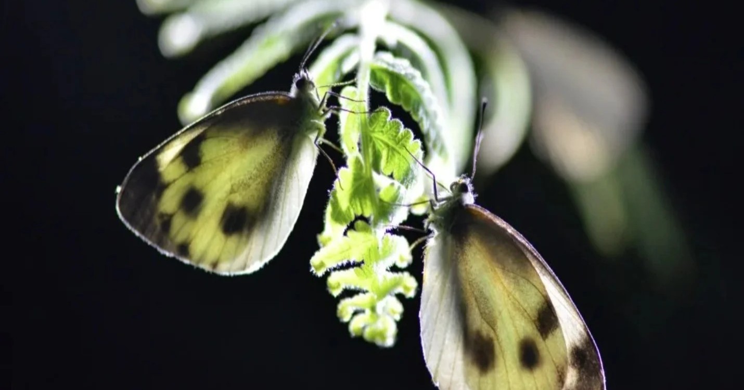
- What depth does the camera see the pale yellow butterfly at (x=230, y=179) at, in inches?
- 5.4in
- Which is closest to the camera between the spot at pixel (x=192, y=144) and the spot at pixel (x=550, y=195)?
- The spot at pixel (x=192, y=144)
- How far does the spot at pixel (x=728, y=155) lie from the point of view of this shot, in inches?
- 7.2in
